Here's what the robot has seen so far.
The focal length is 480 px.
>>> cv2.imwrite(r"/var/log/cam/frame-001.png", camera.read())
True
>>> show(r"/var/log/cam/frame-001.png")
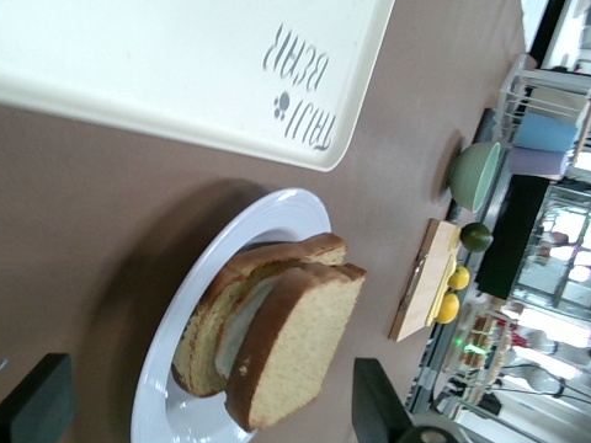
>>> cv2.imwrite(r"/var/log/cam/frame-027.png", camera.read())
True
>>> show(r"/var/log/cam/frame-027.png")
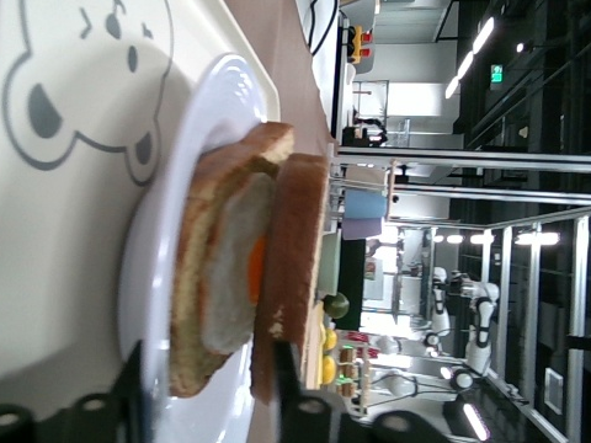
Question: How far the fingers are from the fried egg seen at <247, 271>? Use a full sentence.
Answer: The fried egg seen at <247, 271> sits 1.7 inches from the gripper's fingertips.

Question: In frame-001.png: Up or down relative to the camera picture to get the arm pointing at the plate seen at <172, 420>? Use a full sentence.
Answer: To be aimed dead at the plate seen at <172, 420>, I should move in my camera view down.

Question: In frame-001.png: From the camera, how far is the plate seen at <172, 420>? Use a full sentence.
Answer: In camera coordinates, the plate seen at <172, 420> has a depth of 11.7 inches.

